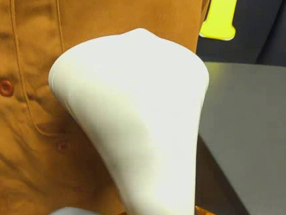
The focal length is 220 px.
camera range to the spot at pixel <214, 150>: 188 mm
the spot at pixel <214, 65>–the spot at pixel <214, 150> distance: 178 mm
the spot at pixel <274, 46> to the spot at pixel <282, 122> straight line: 868 mm
